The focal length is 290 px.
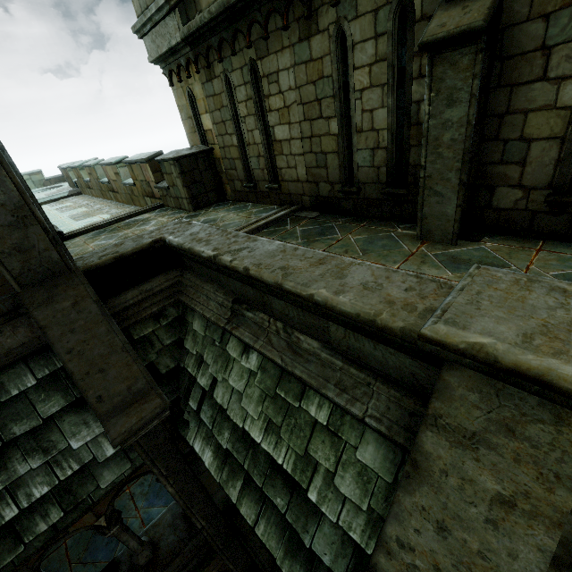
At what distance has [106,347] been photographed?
12.2ft

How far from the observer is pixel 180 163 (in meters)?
7.81

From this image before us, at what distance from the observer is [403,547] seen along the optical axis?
162 centimetres

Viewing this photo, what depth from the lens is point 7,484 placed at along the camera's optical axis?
3.35 m

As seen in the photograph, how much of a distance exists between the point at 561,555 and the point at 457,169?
377cm

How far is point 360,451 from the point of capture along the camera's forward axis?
2.45 meters

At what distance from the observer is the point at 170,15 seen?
6.63 meters

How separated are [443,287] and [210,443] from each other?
3354 millimetres

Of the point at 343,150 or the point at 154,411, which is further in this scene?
the point at 343,150

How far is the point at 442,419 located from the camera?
1621mm

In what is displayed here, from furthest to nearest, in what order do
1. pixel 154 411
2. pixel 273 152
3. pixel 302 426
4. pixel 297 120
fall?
pixel 273 152, pixel 297 120, pixel 154 411, pixel 302 426

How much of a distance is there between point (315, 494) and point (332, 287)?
6.31 feet

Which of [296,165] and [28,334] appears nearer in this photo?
[28,334]

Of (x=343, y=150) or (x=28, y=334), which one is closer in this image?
(x=28, y=334)

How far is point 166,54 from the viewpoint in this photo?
295 inches

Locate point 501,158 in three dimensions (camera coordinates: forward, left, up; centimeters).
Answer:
(379, -286, 169)

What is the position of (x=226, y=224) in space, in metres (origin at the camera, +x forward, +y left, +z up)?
(6.76, 1.40, 1.45)

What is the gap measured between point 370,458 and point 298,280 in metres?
1.64

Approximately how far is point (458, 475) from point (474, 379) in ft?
1.68

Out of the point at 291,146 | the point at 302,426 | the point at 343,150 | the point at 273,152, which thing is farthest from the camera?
the point at 273,152

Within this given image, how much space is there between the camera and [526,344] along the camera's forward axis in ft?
4.70

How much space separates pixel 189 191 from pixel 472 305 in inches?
316

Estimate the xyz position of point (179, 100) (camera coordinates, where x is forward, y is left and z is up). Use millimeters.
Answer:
(8391, 3133, 5441)
